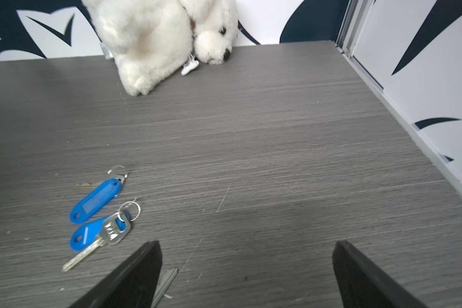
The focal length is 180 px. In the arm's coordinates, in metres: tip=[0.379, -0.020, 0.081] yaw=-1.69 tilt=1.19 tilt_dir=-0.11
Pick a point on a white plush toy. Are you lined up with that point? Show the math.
White plush toy: pixel (156, 22)
Where the gripper would land, going straight down: (256, 275)
Gap right in the picture ≈ -0.135 m
Gap up in the picture ≈ 0.266 m
Picture right, in the arm's axes = (cos(yaw), sin(yaw)) = (cos(-1.69), sin(-1.69)) = (-0.119, -0.993)
Picture up, in the arm's axes = (-sin(yaw), cos(yaw)) = (0.993, -0.119)
Move = gap right × picture right + gap up × picture up = -0.135 × (-0.119, -0.993) + 0.266 × (0.993, -0.119) = (0.280, 0.102) m
New position = tip + move = (0.379, -0.020) + (0.280, 0.102) = (0.659, 0.082) m
Length of the move = √(0.280² + 0.102²) = 0.298 m
Lined up (within 0.02 m)? 0.298 ≥ 0.02, so no
